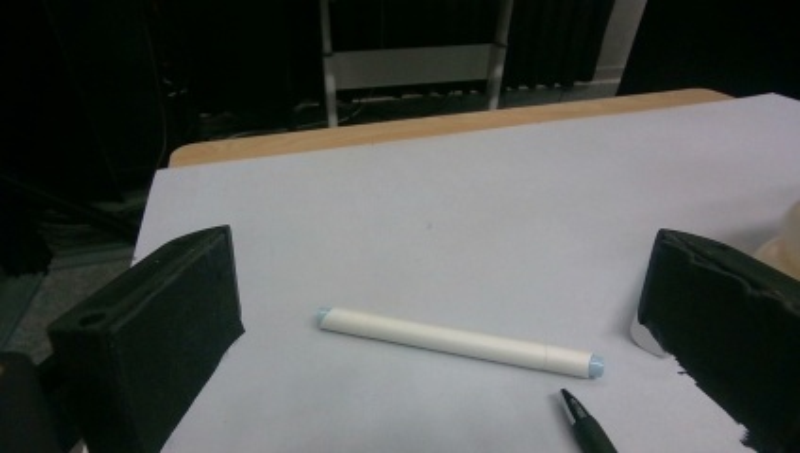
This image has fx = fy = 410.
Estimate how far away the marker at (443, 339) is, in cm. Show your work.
Actual size ≈ 14.7 cm
Edge pixels: (317, 317), (603, 367)
Size in pixels = √((603 - 317)² + (367 - 317)²) = 290 px
Distance from the camera = focal length × actual size / size in pixels = 410 × 14.7 / 290 = 20.8 cm
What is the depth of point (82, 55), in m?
1.089
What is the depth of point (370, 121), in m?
1.977
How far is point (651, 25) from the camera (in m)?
1.287
